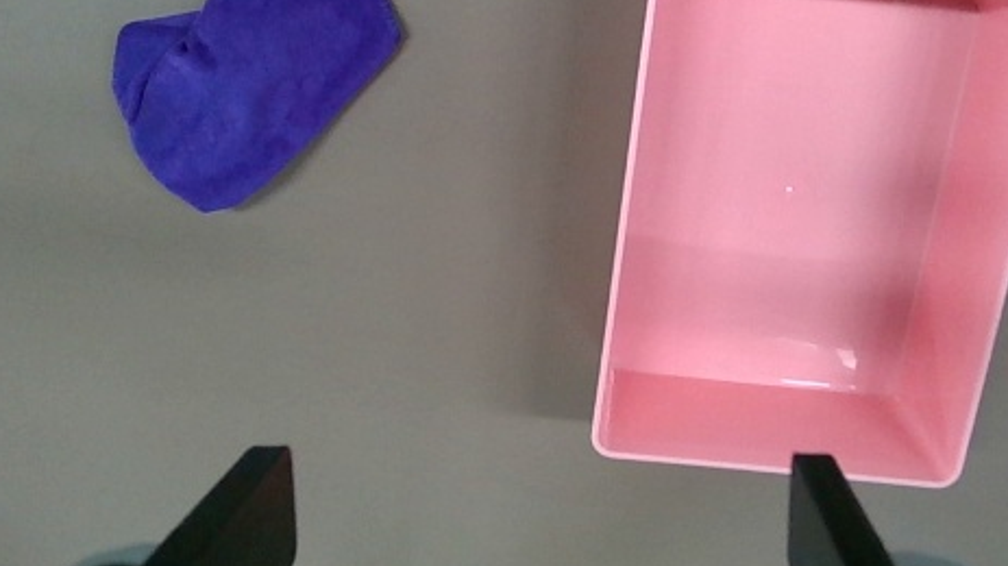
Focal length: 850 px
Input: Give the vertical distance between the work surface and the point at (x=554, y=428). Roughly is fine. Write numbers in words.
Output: Zero inches.
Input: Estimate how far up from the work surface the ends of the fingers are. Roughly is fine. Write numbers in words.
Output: Seventeen inches.
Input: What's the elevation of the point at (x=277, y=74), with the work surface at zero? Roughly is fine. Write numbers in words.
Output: One inch.
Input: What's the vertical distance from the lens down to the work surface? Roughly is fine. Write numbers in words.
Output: Twenty-three inches.
